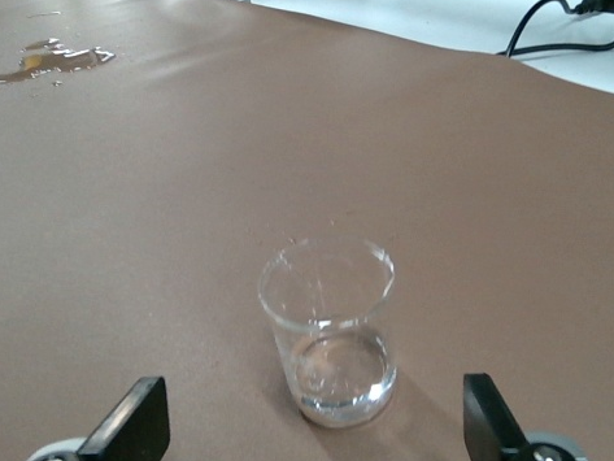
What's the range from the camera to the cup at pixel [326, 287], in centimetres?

23.6 centimetres, roughly.

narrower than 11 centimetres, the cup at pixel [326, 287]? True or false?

true

